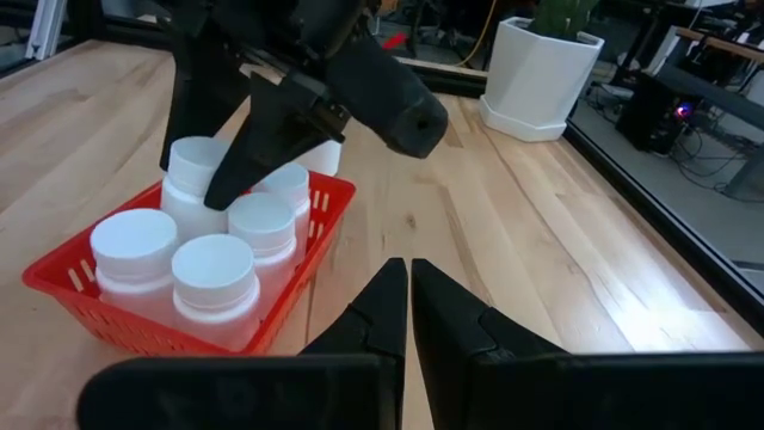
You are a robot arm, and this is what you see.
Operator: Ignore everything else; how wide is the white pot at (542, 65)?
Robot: 12.5 cm.
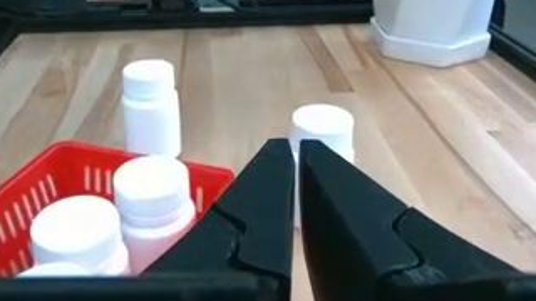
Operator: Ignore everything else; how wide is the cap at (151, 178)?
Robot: 3.5 cm.
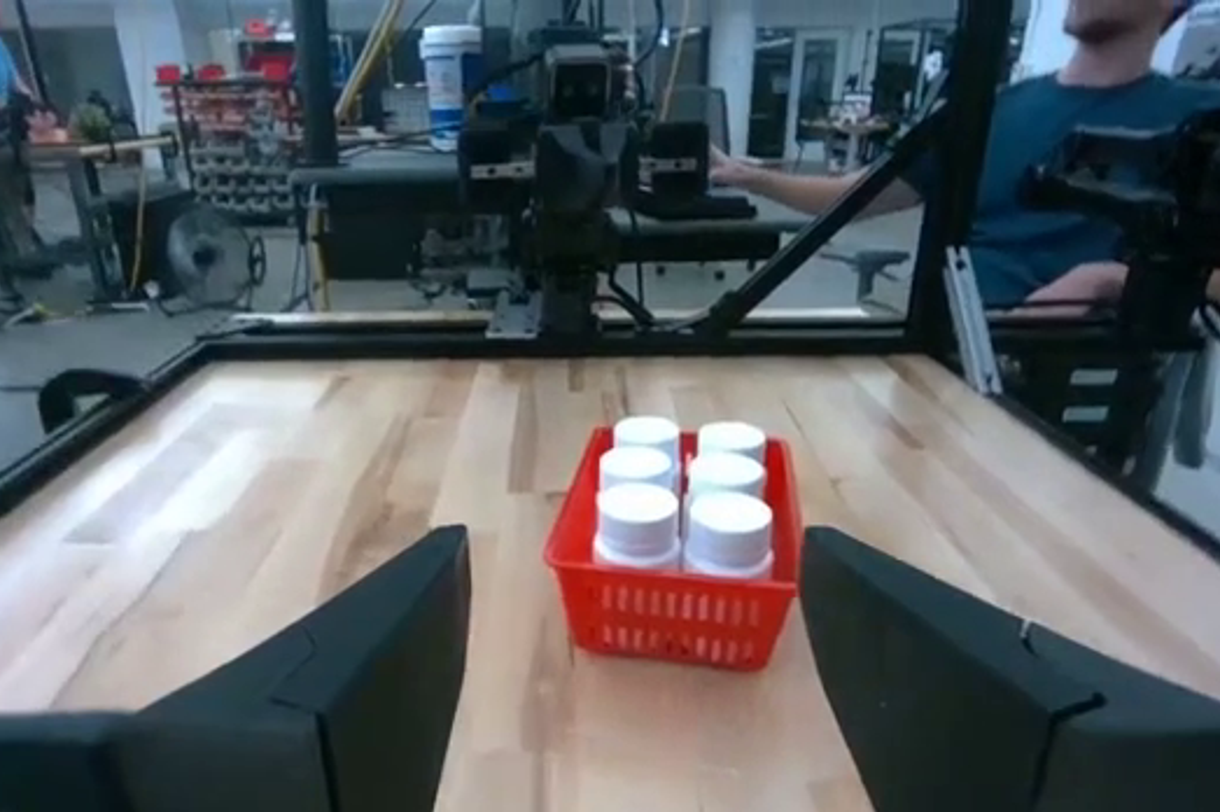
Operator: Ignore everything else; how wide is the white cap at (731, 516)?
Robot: 3.3 cm.
